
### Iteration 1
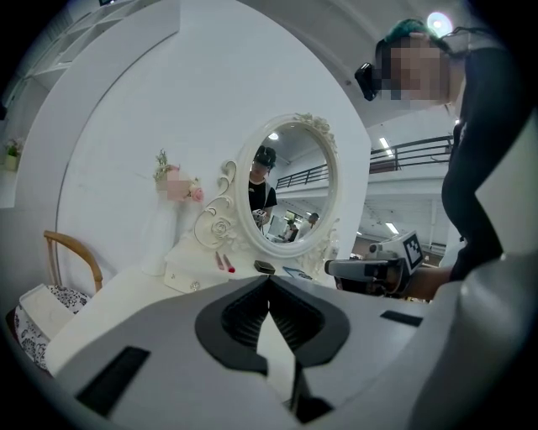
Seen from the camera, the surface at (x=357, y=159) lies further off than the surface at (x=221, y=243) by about 331 millimeters.

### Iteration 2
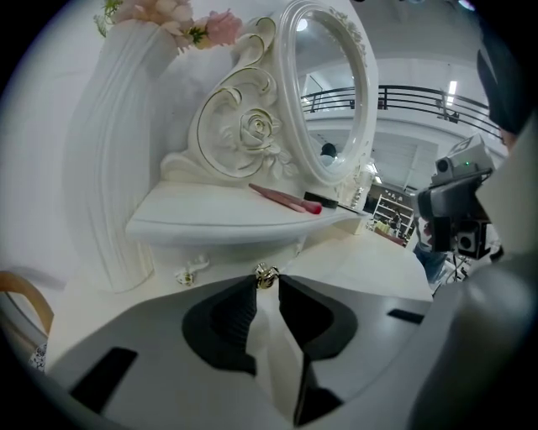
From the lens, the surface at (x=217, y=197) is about 125 millimeters away.
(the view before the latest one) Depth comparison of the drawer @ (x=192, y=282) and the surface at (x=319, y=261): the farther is the surface at (x=319, y=261).
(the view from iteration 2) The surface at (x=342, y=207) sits 353 millimeters from the camera.
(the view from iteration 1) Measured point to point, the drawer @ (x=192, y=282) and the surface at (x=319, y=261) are 543 millimeters apart.
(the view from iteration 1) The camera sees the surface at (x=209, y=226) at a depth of 404 millimeters.
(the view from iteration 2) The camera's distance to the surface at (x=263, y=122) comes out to 167 millimeters.
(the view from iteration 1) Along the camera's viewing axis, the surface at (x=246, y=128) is 429 millimeters out.
